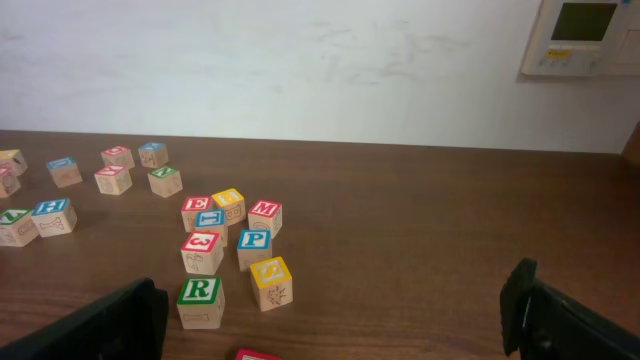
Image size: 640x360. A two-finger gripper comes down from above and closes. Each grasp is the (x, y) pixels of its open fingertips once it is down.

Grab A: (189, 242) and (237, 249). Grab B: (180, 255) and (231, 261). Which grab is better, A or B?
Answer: B

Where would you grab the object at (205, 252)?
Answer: [[176, 258], [231, 264]]

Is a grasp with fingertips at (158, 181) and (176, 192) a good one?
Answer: Yes

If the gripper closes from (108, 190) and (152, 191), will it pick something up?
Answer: No

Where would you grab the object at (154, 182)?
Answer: [[138, 198], [193, 176]]

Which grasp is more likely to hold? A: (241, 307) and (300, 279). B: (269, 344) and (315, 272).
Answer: A

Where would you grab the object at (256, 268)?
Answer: [[242, 300], [298, 283]]

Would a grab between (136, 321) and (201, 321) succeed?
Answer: No

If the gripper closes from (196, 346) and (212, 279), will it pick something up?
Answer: Yes

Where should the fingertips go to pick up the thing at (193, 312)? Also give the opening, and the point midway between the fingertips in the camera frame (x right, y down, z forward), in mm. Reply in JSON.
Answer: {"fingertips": [[173, 309], [235, 310]], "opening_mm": 54, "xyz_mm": [-98, 114, 280]}

